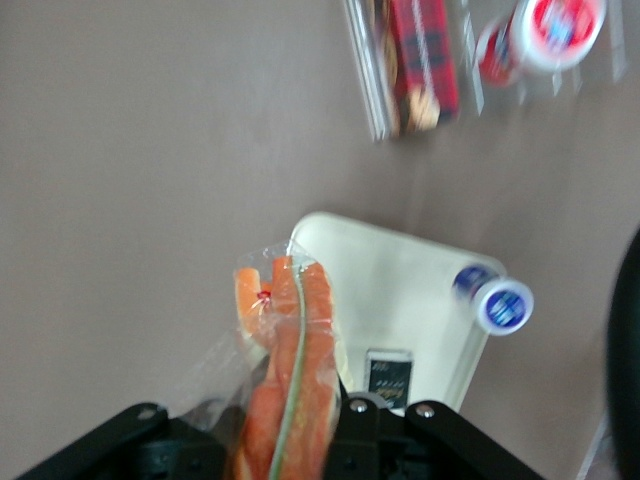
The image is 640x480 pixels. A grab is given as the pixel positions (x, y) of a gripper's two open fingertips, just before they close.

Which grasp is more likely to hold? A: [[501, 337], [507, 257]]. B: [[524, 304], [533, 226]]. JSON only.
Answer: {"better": "A", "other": "slips"}

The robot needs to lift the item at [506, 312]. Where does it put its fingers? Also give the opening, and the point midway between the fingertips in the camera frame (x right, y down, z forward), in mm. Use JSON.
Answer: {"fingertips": [[468, 326], [515, 271]], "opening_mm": 77, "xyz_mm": [178, 63, 410]}

